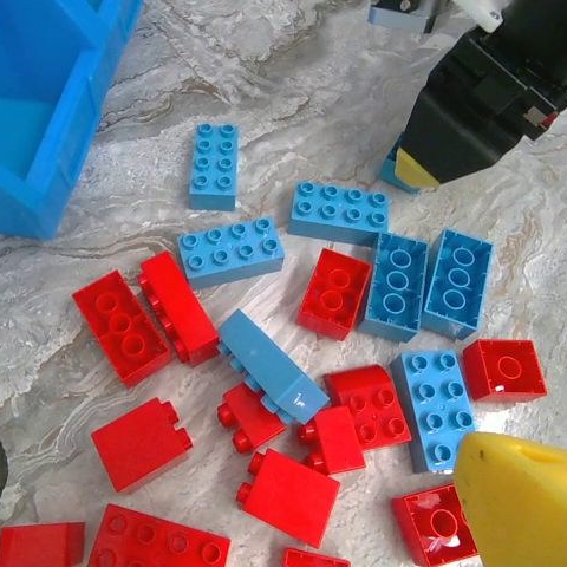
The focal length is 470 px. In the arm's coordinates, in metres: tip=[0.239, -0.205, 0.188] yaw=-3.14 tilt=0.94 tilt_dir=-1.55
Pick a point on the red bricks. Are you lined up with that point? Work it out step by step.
Red bricks: at (118, 325)
Where the gripper would land if it went straight down: (233, 505)
Error right in the image ≈ -0.067 m
Error up in the image ≈ 0.096 m
Image right, in the arm's axes = (cos(yaw), sin(yaw)) = (cos(-3.14), sin(-3.14)) = (-1.000, -0.002)
Image up, in the arm's axes = (-sin(yaw), cos(yaw)) = (0.002, -1.000)
Move = error right × image right + error up × image up = -0.067 × (-1.000, -0.002) + 0.096 × (0.002, -1.000) = (0.067, -0.096) m
Goal = tip + move = (0.239, -0.205) + (0.067, -0.096) = (0.306, -0.301) m
Distance to move = √(0.067² + (-0.096)²) = 0.117 m
Lined up (within 0.02 m)? 0.117 ≥ 0.02, so no
